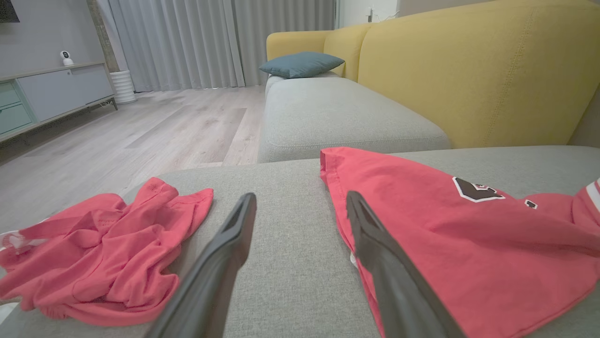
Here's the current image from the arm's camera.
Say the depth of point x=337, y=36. 78.1 inches
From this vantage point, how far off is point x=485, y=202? 9.0 inches
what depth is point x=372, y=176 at 11.4 inches
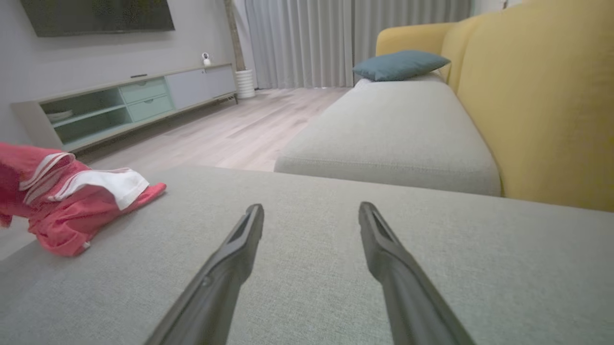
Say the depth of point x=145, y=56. 89.5 inches
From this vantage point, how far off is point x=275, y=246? 11.3 inches
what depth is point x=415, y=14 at 112.5 inches
